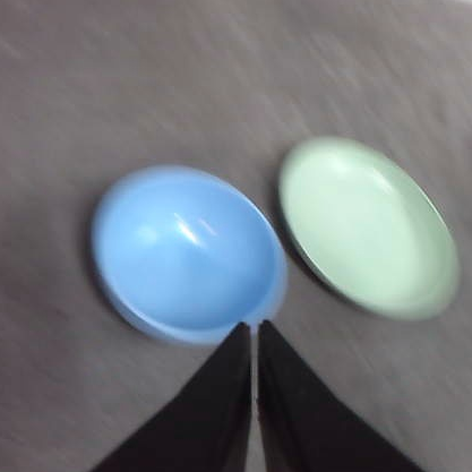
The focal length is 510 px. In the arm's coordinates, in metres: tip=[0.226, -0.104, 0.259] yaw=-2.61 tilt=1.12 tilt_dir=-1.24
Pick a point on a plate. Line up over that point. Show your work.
Plate: pixel (369, 224)
Spot straight below the gripper: below the image
Error right in the image ≈ 0.223 m
Error up in the image ≈ 0.286 m
Image right, in the arm's axes = (cos(yaw), sin(yaw)) = (cos(-2.61), sin(-2.61)) = (-0.862, -0.507)
Image up, in the arm's axes = (-sin(yaw), cos(yaw)) = (0.507, -0.862)
Move = error right × image right + error up × image up = 0.223 × (-0.862, -0.507) + 0.286 × (0.507, -0.862) = (-0.047, -0.360) m
Goal = tip + move = (0.226, -0.104) + (-0.047, -0.360) = (0.179, -0.464) m
Distance to move = √((-0.047)² + (-0.360)²) = 0.363 m
Lined up before moving (within 0.02 m)? 0.363 ≥ 0.02, so no
